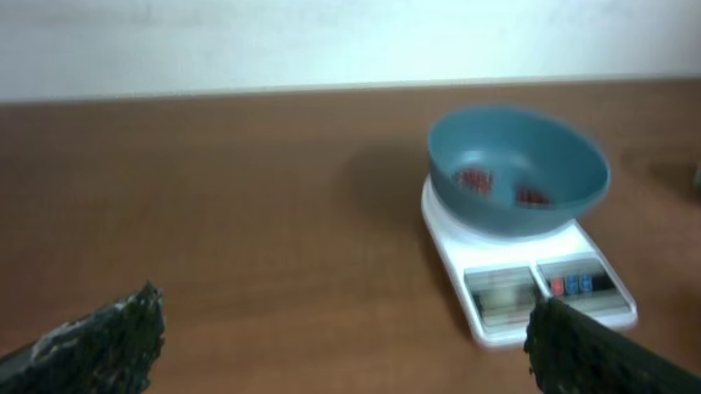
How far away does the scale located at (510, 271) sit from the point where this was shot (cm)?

36.7 cm

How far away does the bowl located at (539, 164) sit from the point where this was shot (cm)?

44.1 cm

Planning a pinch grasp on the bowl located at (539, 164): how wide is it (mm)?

165 mm

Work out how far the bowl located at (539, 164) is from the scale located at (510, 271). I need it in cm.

14.0 cm

